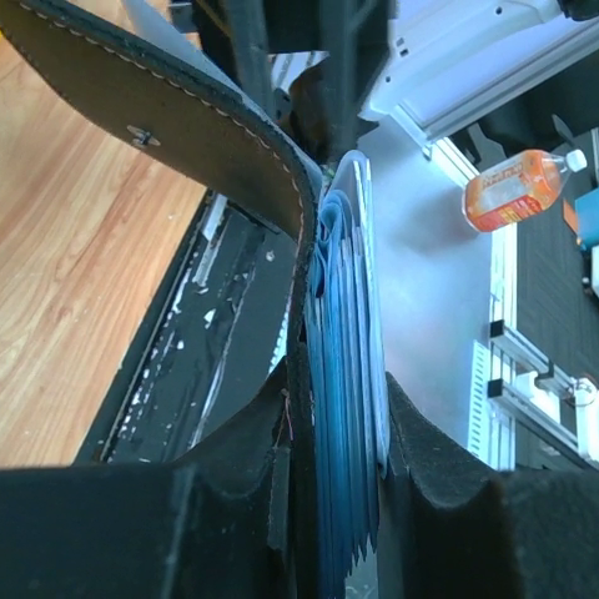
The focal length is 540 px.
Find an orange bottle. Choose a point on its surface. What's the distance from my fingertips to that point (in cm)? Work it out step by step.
Where the fingertips would meet: at (342, 372), depth ≈ 14.9 cm
Orange bottle: at (513, 190), depth ≈ 88.0 cm
Ahead = object depth - fingertip depth = 88.0 - 14.9 = 73.1 cm
Right of the fingertips ≈ 27.6 cm
Down from the fingertips ≈ -20.6 cm
Straight-line distance = sqrt(ahead^2 + right^2 + down^2) = sqrt(73.1^2 + 27.6^2 + (-20.6)^2) = 80.8 cm
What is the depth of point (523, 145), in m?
2.393
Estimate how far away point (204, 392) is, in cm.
48.8
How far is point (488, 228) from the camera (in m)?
0.946
